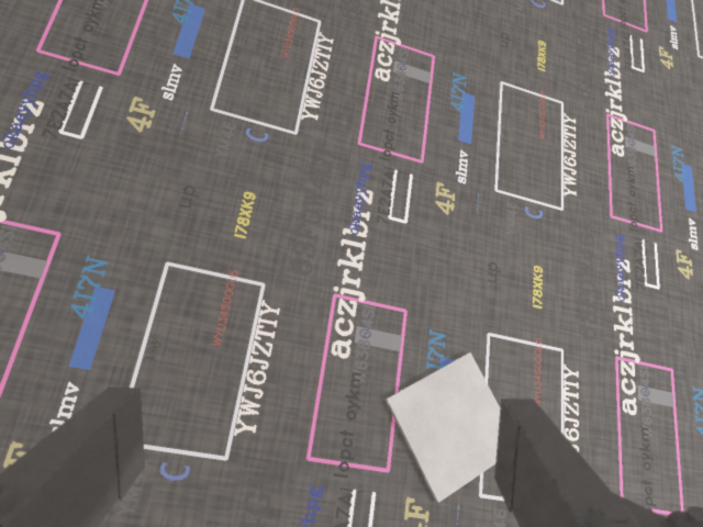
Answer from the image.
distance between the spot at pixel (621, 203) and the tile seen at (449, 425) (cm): 25.7
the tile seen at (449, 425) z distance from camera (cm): 34.5
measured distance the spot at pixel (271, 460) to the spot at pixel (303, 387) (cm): 4.7
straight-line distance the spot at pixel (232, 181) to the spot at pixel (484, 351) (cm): 21.5
